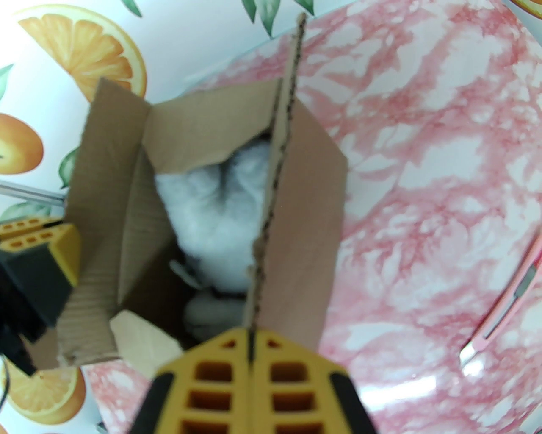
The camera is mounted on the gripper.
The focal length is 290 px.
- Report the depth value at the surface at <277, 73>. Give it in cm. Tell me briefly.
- Its depth is about 36.5 centimetres.
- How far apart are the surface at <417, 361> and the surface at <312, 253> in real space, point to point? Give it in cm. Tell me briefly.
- Estimated: 18.1 centimetres.
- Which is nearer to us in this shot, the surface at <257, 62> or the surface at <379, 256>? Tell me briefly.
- That would be the surface at <379, 256>.
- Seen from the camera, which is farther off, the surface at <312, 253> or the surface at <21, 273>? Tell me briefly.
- The surface at <312, 253>, I'd say.
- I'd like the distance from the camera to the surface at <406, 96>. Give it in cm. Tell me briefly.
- Its depth is about 26.8 centimetres.
